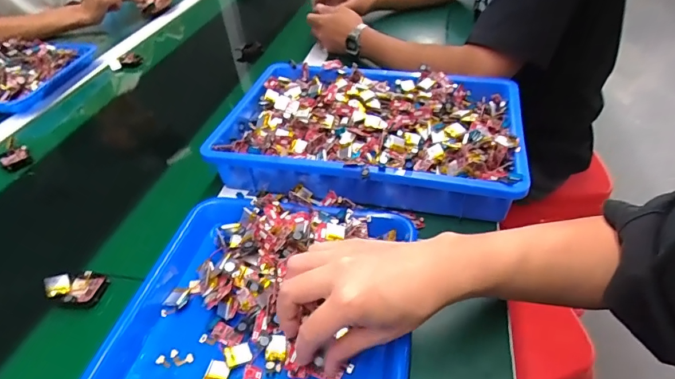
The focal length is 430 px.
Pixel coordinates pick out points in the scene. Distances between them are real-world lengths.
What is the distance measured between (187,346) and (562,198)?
0.85 m

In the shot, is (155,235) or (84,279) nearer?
(84,279)

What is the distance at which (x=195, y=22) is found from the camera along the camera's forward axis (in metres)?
1.33

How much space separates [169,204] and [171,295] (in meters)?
0.89

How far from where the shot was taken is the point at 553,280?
0.35m

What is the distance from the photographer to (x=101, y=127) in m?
1.28

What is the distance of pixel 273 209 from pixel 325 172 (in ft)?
0.24

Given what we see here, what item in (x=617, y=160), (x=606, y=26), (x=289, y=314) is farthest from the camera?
(x=617, y=160)

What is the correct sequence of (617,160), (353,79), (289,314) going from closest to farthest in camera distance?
(289,314)
(353,79)
(617,160)

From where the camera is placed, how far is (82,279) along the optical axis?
1.479 feet

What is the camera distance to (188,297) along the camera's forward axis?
0.41 m

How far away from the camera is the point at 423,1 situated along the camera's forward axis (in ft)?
3.22

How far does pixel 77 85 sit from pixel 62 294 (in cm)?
50.9

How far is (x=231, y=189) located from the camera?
54.4 centimetres

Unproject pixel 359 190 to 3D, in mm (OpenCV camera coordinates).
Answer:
(26, 2, 493)

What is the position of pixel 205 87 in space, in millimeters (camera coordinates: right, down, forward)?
(-451, -352, 1491)

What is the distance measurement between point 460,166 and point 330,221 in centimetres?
16.0

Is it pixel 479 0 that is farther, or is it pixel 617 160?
pixel 617 160

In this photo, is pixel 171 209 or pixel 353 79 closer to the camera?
pixel 353 79

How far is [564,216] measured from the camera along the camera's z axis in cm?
93.6

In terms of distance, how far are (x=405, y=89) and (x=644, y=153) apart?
1.40 meters

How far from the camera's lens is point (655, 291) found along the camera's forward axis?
31.8 centimetres

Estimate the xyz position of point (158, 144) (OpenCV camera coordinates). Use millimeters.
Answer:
(-556, -140, 1354)
